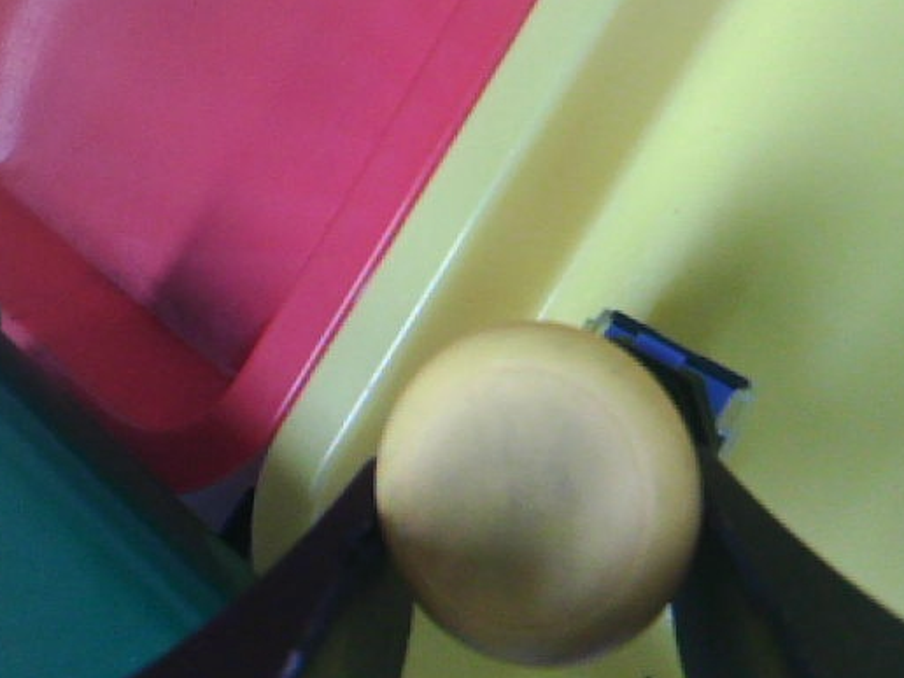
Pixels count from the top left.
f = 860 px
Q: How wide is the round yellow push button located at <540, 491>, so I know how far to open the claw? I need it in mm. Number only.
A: 35
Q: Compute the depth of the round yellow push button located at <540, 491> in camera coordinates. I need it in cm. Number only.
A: 9.6
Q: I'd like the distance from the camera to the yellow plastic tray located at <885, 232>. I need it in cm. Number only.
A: 17.0
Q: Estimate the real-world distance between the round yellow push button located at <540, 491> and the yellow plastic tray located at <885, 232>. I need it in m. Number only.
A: 0.106
